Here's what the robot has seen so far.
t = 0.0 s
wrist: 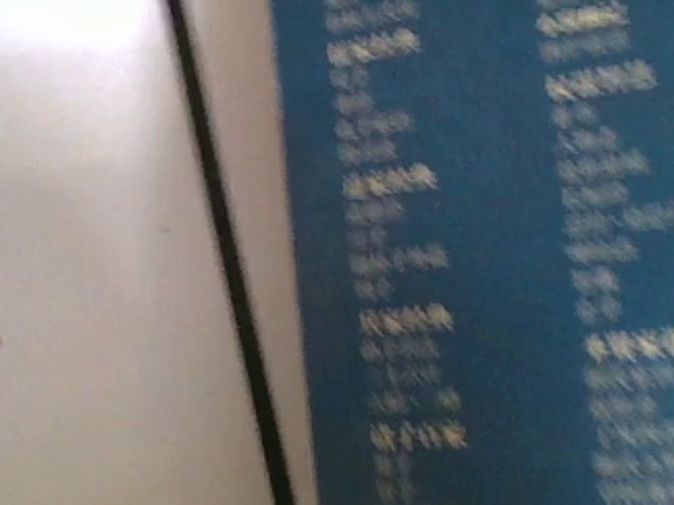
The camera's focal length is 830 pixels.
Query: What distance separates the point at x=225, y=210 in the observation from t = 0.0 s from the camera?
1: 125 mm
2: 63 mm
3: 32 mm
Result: 1: 125 mm
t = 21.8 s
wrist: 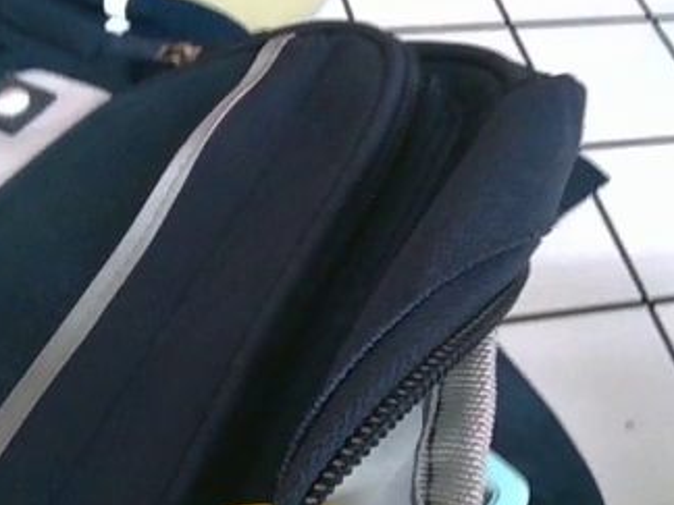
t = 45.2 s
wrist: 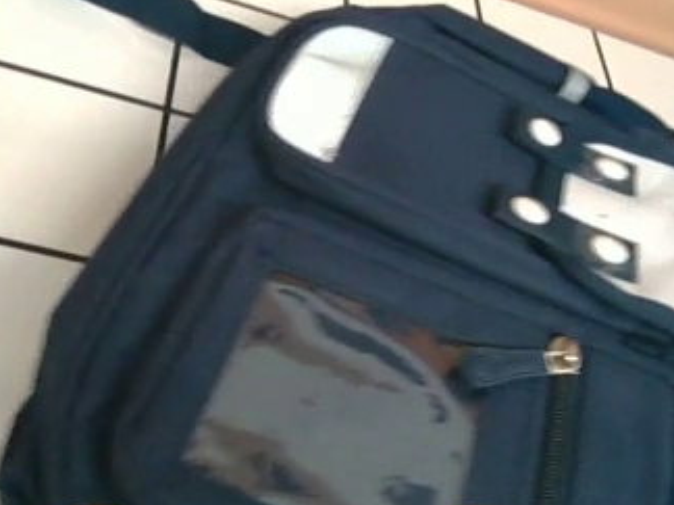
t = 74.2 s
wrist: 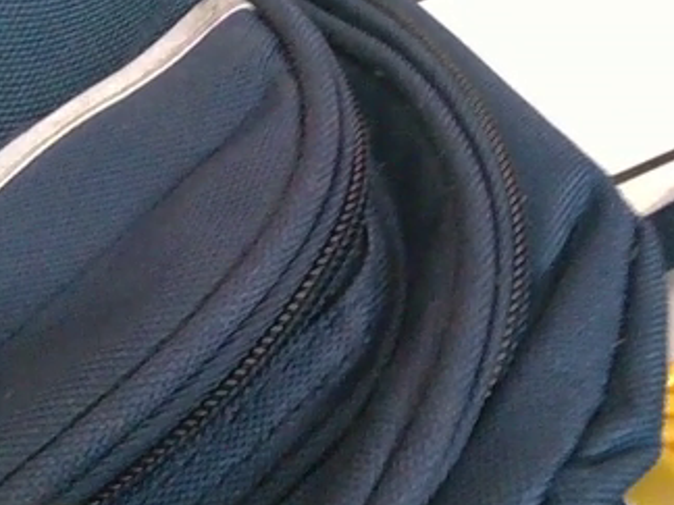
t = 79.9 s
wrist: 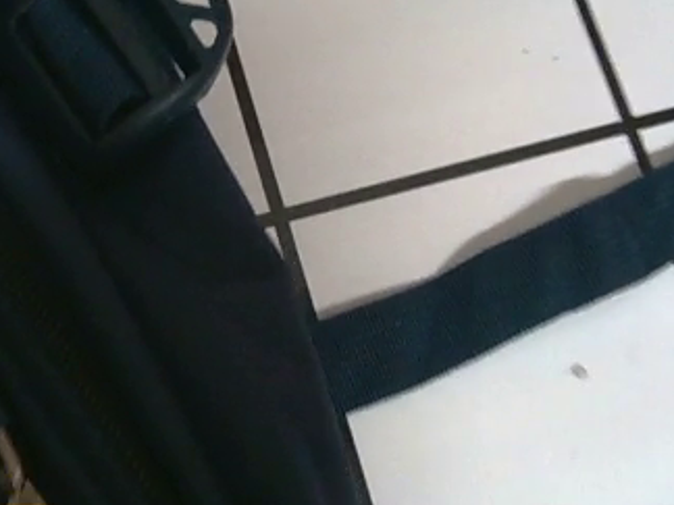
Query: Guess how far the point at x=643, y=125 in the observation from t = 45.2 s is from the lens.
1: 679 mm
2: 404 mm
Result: 2: 404 mm
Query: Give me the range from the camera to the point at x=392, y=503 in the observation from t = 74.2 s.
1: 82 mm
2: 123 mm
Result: 1: 82 mm
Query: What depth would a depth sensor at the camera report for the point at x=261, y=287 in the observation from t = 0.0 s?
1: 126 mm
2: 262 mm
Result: 1: 126 mm
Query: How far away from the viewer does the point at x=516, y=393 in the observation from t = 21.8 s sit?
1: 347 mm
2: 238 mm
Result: 1: 347 mm
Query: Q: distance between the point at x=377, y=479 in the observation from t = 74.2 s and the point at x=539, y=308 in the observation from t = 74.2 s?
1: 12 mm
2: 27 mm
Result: 2: 27 mm
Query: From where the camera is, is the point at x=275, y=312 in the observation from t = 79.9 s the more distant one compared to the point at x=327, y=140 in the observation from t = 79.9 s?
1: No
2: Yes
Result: 1: No
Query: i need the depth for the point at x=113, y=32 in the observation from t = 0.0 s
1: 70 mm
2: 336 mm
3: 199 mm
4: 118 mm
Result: 4: 118 mm
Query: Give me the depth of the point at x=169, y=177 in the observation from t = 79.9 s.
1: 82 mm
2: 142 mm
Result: 2: 142 mm
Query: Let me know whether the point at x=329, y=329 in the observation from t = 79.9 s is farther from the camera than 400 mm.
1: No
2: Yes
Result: 1: No
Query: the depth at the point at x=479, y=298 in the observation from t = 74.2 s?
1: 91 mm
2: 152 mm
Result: 1: 91 mm
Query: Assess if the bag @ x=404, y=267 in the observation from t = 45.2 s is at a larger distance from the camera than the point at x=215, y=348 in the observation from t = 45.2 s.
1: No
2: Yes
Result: 2: Yes
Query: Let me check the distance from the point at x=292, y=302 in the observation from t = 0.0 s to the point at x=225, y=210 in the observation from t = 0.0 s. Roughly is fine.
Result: 18 mm
